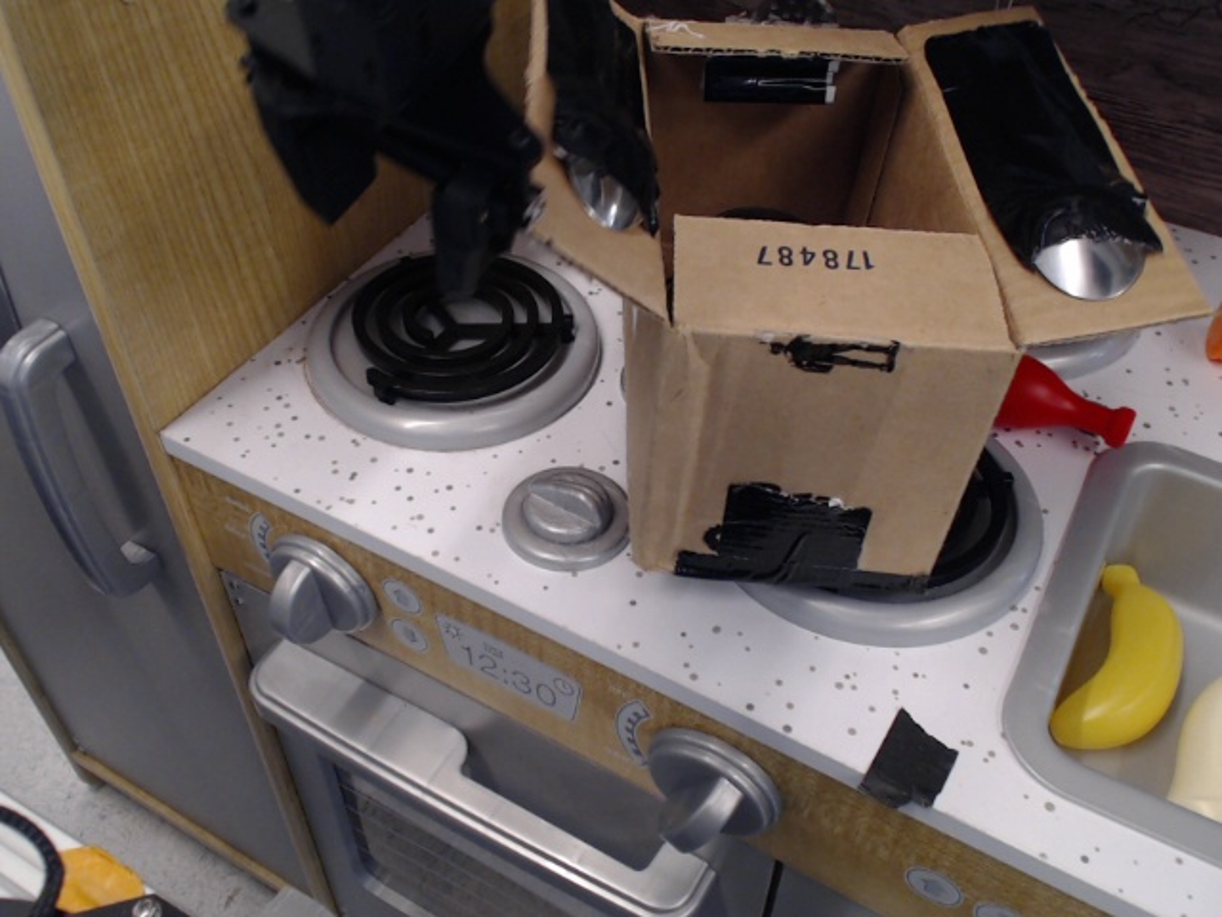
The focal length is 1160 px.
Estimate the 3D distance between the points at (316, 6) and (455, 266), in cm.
8.2
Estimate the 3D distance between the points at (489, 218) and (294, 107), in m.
0.065
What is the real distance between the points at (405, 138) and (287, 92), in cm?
3.7
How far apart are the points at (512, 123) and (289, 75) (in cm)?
7.1
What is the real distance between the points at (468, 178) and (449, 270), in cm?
3.8
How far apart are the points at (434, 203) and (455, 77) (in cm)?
3.4
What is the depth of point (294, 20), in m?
0.322
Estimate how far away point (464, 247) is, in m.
0.327
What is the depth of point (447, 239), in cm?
32.9
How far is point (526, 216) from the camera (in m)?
0.318
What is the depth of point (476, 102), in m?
0.309
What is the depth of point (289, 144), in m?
0.339
